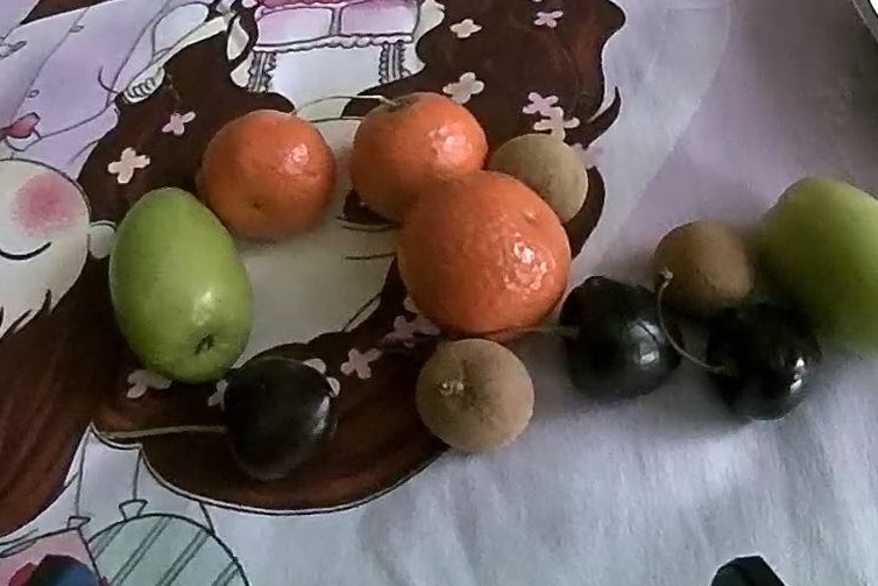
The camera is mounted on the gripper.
To shift a digital zoom from framing the small brown fruit @ (472, 385) to framing the green fruit @ (174, 269), which horizontal direction must the view pan in the image, left or right?
=> Left.
If paint floods the photo upward from the bottom, does the green fruit @ (174, 269) stay clear of it longer than the small brown fruit @ (472, 385)?
=> Yes.
If I drag the green fruit @ (174, 269) straight away from the small brown fruit @ (472, 385), which way does it move in the image, right or left?
=> Left.
